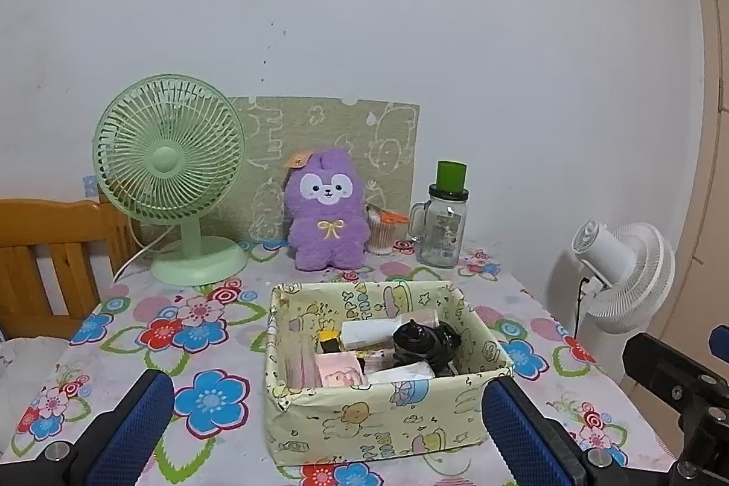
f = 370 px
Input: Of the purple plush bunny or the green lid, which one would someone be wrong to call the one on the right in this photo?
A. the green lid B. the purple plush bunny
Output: B
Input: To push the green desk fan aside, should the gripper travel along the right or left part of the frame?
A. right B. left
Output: B
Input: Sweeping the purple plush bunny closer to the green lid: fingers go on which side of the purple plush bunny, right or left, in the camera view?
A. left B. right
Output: A
